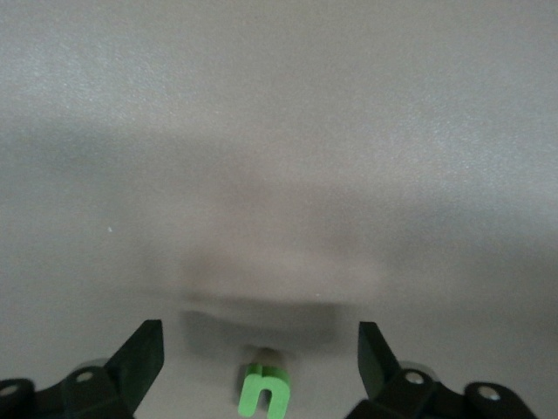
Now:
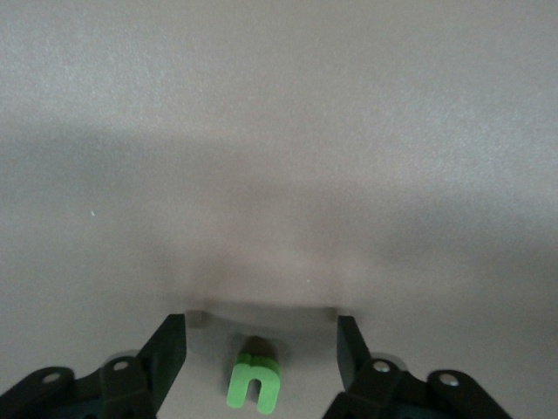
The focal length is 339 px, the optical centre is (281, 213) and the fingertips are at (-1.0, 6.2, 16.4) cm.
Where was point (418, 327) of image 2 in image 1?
[427, 329]
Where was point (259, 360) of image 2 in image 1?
[269, 371]
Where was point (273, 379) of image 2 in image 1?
[283, 388]
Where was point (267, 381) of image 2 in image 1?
[277, 390]
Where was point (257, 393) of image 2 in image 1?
[267, 403]
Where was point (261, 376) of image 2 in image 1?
[271, 386]
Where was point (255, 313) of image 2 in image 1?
[260, 315]
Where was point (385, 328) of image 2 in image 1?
[390, 329]
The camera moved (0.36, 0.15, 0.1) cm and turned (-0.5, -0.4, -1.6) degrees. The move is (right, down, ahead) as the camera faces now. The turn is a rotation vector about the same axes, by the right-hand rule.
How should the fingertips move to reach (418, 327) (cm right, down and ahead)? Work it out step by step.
In image 1: (427, 329)
Lens distortion: small
Corrected for the turn = (427, 329) rotated by (0.5, 0.4, 1.6) degrees = (426, 330)
Shift in x = 426 - 418 = 8 px, too small to triangulate
Depth ≈ 15.5 cm
Right of the camera = (x - centre x) × depth / focal length = (418 - 281) × 15.5 / 339 = 6.3 cm
Down from the camera = (y - centre y) × depth / focal length = (327 - 213) × 15.5 / 339 = 5.2 cm
From the fingertips = (right, down, depth) - fingertips = (6.3, 5.2, 15.5) - (-1.0, 6.2, 16.4) = (7.3, -1.0, -0.9) cm
Between the fingers? no
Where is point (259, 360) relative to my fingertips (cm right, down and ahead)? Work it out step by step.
In image 1: (269, 371)
Lens distortion: small
Corrected for the turn = (269, 371) rotated by (0.5, 0.4, 1.6) degrees = (267, 367)
Shift in x = 267 - 259 = 8 px, too small to triangulate
Depth ≈ 15.4 cm
Right of the camera = (x - centre x) × depth / focal length = (259 - 281) × 15.4 / 339 = -1.0 cm
Down from the camera = (y - centre y) × depth / focal length = (360 - 213) × 15.4 / 339 = 6.7 cm
From the fingertips = (right, down, depth) - fingertips = (-1.0, 6.7, 15.4) - (-1.0, 6.2, 16.4) = (0.0, 0.5, -1.0) cm
Between the fingers? yes
